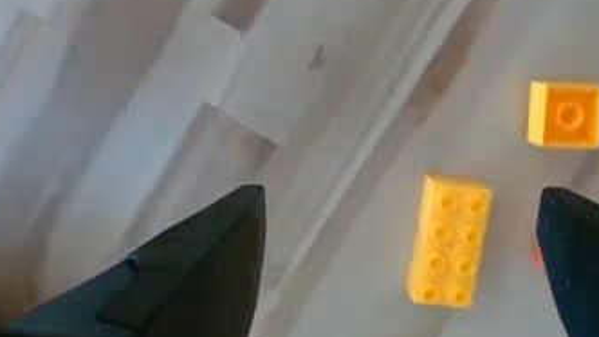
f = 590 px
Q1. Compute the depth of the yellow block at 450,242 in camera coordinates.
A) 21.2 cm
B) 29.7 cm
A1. B

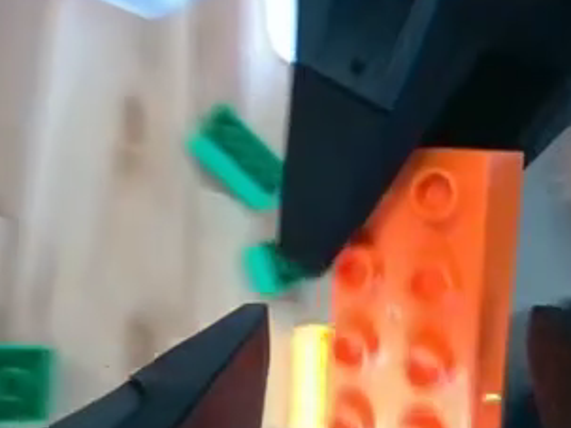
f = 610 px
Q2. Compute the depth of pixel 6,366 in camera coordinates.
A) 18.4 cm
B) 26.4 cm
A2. B

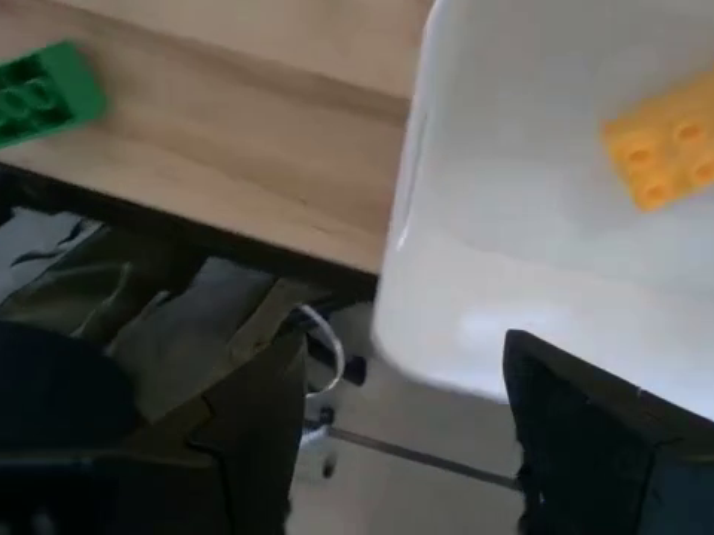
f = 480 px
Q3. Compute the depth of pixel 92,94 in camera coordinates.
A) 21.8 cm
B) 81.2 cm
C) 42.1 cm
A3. A

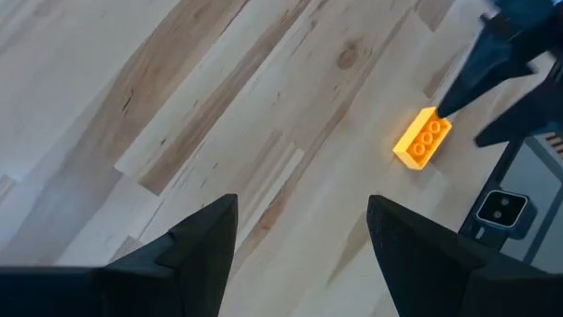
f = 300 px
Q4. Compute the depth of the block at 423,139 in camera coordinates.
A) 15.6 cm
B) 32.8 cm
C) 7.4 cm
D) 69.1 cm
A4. B

